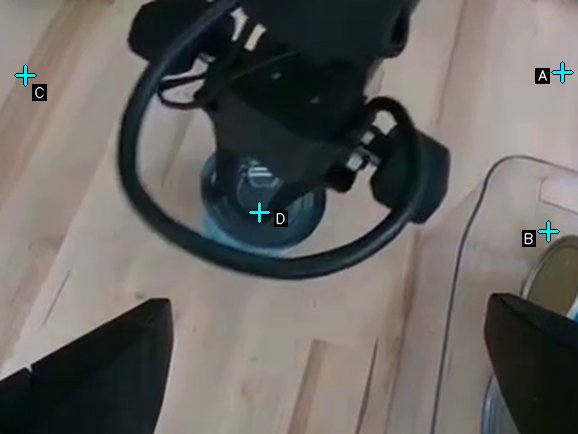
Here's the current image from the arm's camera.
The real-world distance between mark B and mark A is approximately 17 cm.
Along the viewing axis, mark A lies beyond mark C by 11 cm.
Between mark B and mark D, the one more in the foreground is mark D.
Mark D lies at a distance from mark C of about 20 cm.
